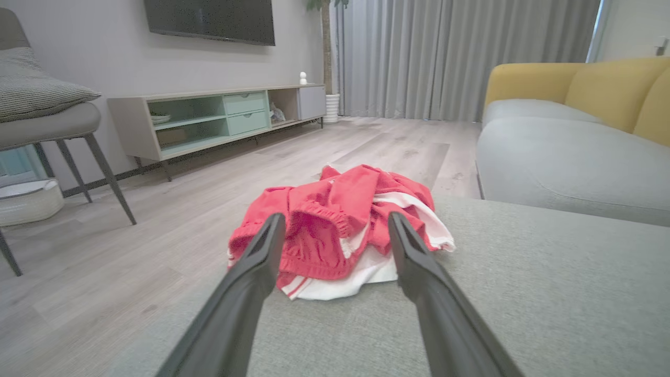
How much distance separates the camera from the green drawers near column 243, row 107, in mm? ~2004 millimeters
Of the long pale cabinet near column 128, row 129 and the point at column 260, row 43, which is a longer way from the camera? the point at column 260, row 43
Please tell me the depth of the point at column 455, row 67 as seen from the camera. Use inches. ~125.9 inches
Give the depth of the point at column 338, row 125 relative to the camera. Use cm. ~326.1 centimeters
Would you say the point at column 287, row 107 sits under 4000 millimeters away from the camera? yes
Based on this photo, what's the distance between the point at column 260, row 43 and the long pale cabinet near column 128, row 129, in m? ~1.462 meters
